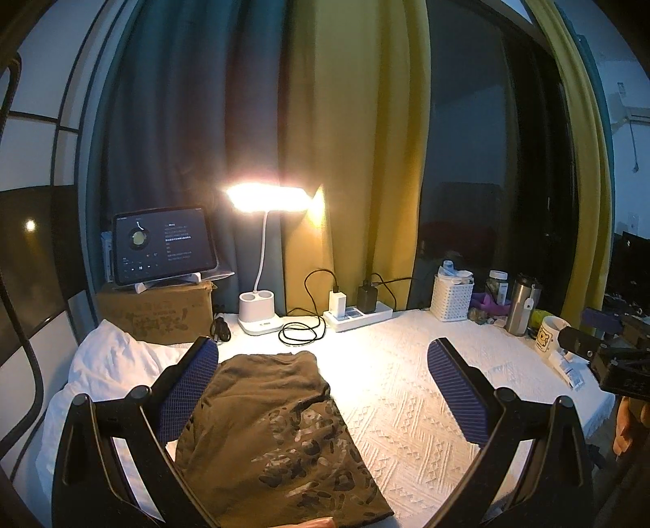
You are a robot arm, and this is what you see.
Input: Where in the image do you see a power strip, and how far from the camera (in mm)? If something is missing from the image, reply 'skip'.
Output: (x=358, y=315), 637 mm
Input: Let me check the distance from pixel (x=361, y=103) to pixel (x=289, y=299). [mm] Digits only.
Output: 535
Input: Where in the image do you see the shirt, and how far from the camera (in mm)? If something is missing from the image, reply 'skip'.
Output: (x=280, y=431), 284 mm
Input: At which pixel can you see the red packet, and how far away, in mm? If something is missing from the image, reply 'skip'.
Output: skip
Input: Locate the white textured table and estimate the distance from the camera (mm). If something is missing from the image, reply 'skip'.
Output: (x=406, y=390), 398 mm
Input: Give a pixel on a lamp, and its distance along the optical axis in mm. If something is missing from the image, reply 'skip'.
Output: (x=264, y=199), 484 mm
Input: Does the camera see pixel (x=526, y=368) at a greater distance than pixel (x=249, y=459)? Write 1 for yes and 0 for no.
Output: 1
